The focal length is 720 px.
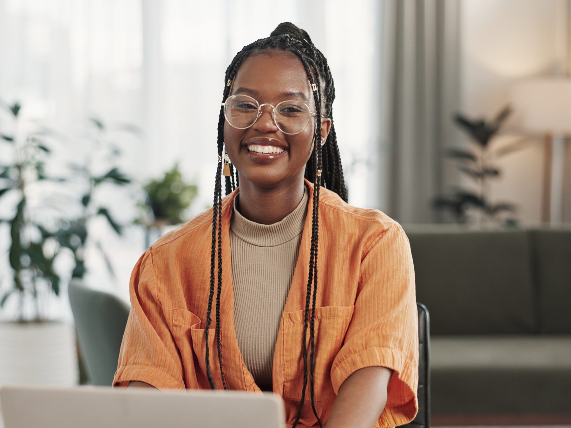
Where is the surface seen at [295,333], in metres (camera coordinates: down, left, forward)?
(0.19, -0.02, 1.12)

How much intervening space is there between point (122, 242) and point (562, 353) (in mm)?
2223

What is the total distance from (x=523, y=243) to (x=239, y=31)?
190 cm

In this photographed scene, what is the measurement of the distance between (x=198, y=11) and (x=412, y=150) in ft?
4.69

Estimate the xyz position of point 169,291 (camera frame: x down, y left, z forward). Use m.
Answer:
(0.13, 0.19, 1.18)

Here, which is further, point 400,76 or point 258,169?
point 400,76

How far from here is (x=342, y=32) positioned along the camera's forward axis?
158 inches

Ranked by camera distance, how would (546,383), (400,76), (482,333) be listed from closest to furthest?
(546,383), (482,333), (400,76)

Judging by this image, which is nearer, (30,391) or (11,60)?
(30,391)

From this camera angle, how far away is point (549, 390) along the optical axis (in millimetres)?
2174

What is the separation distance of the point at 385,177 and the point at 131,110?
1468 mm

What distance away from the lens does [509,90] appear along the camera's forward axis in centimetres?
421

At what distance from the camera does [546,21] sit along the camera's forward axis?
4.51m

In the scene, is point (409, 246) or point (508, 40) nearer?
point (409, 246)

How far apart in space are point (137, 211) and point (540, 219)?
2.57 metres

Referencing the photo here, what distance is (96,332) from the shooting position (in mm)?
1465

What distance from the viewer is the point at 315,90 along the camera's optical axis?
1.17 metres

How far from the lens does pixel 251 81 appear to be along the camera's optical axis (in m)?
1.14

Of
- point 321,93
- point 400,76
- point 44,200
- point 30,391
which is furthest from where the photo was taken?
point 400,76

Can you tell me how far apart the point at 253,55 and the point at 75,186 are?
251 centimetres

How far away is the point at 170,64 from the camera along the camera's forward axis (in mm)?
3695

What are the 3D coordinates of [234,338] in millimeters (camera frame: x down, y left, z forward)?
(196, 81, 1139)

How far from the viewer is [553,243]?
2682mm
